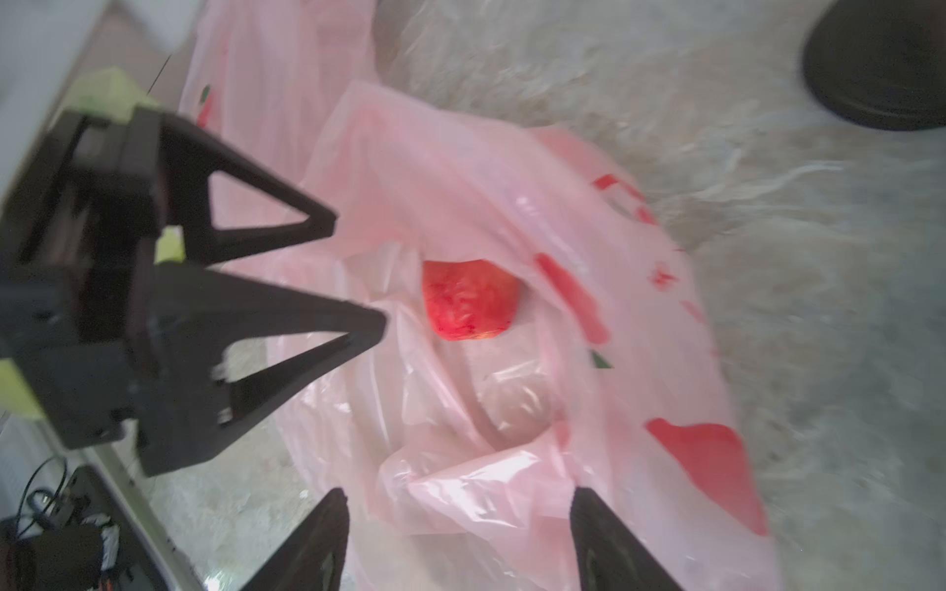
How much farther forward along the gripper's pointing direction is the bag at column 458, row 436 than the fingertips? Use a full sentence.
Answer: Along where the gripper points, the separation between its tips and the bag is 13.9 cm.
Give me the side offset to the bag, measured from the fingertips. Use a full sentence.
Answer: For the fingers to line up with the bag, the hand should shift 0.3 cm to the left.
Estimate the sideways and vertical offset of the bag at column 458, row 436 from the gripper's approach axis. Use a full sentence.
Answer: To line the gripper up with the bag at column 458, row 436 in its own frame, it should move 0.3 cm to the left and 12.3 cm down.
